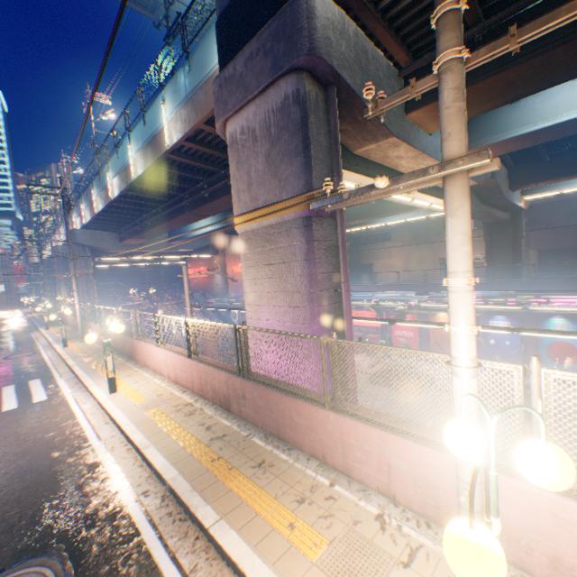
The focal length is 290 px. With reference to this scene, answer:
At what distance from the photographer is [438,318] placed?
25.2 meters

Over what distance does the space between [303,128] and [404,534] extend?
24.6 feet

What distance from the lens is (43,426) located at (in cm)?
762

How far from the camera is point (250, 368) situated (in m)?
6.18

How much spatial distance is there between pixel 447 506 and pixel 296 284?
499cm

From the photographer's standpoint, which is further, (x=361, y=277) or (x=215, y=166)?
(x=361, y=277)

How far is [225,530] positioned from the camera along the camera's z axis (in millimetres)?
3840

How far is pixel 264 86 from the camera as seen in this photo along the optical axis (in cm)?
716

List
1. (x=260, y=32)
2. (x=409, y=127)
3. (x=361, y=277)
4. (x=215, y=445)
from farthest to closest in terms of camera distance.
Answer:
(x=361, y=277) → (x=409, y=127) → (x=260, y=32) → (x=215, y=445)

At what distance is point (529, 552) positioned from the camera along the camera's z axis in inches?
117

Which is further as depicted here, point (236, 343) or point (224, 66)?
point (224, 66)

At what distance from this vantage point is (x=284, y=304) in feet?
25.2

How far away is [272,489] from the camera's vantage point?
450 centimetres

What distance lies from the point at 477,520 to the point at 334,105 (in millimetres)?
7856

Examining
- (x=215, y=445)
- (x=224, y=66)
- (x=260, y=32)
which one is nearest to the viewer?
(x=215, y=445)

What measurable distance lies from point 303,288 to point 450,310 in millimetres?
4650

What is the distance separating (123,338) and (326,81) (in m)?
12.9

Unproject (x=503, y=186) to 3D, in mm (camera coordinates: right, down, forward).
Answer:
(14522, -6911, 19484)

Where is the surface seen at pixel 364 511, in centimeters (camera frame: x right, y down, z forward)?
(104, 306, 396)

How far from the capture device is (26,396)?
9961mm

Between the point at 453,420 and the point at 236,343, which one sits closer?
the point at 453,420

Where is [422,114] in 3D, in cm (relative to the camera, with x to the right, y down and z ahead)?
(414, -540, 893)

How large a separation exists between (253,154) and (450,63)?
242 inches
